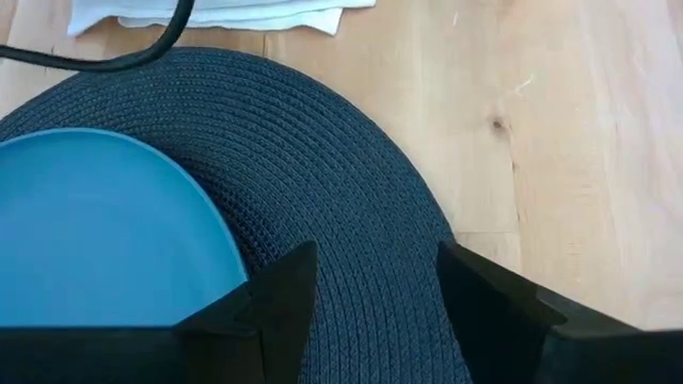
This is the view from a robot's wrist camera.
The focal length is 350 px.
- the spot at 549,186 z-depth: 175 millimetres
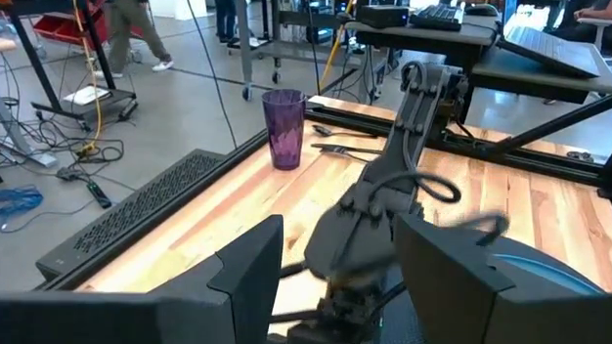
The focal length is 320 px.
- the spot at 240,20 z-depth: 2884 millimetres
